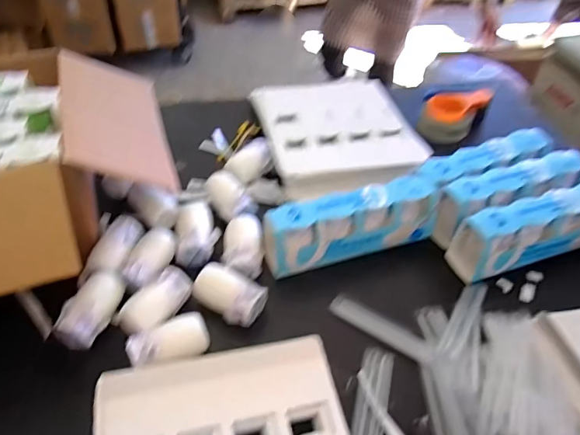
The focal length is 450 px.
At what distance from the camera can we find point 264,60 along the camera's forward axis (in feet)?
7.95

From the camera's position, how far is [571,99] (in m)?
1.27

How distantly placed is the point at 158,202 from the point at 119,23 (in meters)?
1.90

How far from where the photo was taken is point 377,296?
2.976 feet

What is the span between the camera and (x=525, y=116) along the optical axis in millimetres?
1027

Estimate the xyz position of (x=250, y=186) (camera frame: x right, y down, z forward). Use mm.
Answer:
(-72, -57, 814)

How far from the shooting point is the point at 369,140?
87.5 cm

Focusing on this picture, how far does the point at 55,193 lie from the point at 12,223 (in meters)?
0.06

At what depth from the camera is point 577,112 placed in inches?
49.28

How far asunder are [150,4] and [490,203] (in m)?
2.07

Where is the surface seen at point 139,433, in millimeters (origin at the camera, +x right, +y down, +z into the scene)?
(-170, 244, 501)

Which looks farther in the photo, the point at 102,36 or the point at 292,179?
the point at 102,36

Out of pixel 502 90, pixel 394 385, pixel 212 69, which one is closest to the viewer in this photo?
pixel 394 385

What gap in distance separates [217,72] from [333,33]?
2.688ft

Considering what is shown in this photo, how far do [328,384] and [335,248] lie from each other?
0.700 ft

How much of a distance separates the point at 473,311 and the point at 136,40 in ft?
7.27

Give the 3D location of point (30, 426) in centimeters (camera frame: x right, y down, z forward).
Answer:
(-30.8, 24.9, 52.1)

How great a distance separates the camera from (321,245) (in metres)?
0.69

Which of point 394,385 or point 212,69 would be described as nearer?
point 394,385

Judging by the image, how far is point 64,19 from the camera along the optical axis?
6.957ft

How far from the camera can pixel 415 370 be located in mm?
606

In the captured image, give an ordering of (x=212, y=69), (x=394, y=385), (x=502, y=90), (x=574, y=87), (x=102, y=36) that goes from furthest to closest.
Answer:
(x=212, y=69), (x=102, y=36), (x=574, y=87), (x=502, y=90), (x=394, y=385)

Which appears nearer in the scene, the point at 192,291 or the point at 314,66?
the point at 192,291
